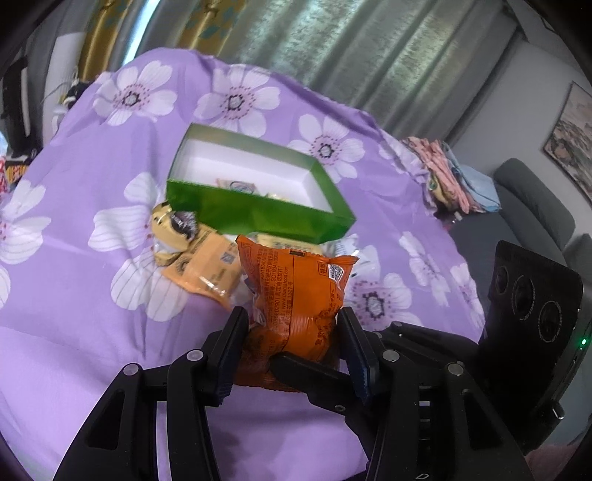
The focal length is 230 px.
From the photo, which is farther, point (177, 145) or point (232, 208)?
point (177, 145)

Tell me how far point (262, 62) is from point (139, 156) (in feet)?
2.652

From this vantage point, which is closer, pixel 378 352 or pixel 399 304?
pixel 378 352

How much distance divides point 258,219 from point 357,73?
3.474 ft

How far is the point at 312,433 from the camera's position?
0.527 ft

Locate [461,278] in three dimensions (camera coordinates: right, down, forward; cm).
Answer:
(61.5, 9.5, 66.7)

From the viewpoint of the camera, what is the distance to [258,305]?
0.348ft

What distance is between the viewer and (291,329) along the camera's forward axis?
0.323ft

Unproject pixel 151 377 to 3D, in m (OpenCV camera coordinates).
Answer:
(-0.053, 0.046, 0.063)

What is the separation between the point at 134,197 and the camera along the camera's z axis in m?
0.247

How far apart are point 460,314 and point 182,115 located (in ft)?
2.993

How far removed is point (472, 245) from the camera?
27.09 inches

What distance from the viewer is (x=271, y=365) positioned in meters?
0.096

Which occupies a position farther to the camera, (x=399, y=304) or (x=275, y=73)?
(x=275, y=73)

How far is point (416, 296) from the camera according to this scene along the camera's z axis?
1.330ft

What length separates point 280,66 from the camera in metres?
0.772

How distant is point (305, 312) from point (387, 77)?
131.6 cm

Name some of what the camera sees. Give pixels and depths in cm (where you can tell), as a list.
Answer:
- grey sofa (529, 200)
- green box (259, 215): 28.1 cm
- gold packet (174, 229): 20.2 cm
- orange snack packet (296, 296): 10.6 cm
